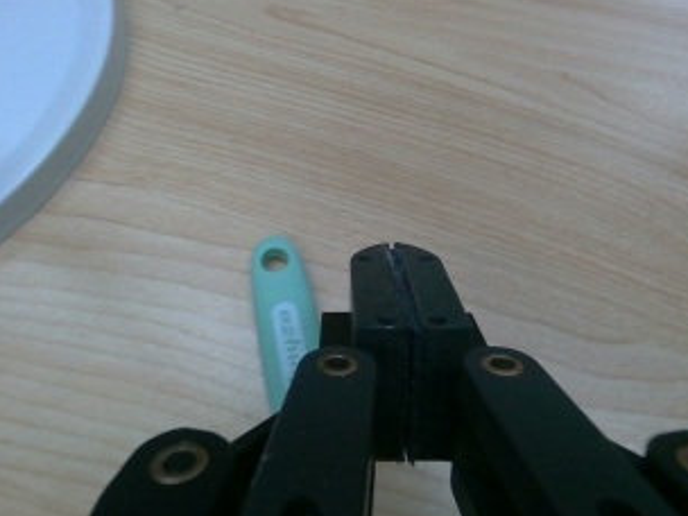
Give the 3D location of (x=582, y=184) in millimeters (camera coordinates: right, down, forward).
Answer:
(78, -24, 158)

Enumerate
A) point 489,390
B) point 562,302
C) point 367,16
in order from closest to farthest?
point 489,390 < point 562,302 < point 367,16

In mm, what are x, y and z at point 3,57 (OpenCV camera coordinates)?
(-119, -70, 172)

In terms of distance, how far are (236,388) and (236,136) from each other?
0.085 metres

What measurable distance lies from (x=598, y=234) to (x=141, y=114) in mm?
158

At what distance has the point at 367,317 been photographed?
81 mm

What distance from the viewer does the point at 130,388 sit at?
0.435 ft

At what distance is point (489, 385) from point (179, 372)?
0.310 ft

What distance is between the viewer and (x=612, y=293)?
14.2 cm

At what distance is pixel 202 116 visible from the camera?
0.566 ft

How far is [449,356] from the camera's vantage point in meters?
0.077

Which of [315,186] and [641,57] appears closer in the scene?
[315,186]

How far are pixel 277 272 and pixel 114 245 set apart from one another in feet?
0.176

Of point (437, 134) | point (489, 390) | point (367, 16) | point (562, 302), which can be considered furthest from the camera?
point (367, 16)

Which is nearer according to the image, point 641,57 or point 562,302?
point 562,302

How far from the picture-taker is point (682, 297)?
14.1 centimetres

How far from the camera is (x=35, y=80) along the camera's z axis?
6.59 inches

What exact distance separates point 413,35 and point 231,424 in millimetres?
153

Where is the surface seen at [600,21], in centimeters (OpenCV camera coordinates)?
(10.2, -9.4, 19.1)

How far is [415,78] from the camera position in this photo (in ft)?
0.586

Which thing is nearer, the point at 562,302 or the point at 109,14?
the point at 562,302

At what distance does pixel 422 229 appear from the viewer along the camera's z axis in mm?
152

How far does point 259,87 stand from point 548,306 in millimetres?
123
